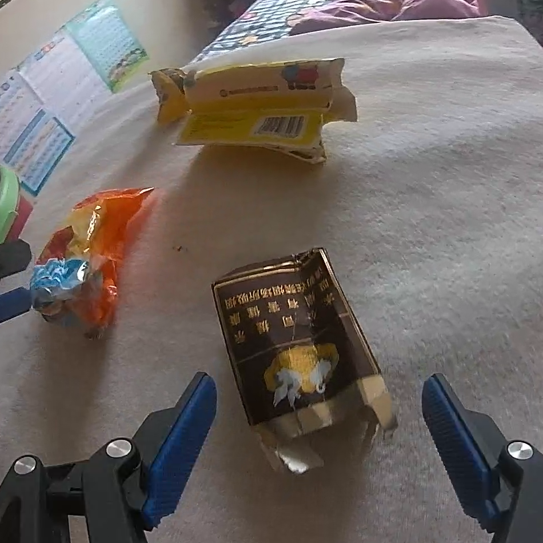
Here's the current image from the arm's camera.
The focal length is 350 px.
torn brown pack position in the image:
[290, 323]
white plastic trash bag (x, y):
not found
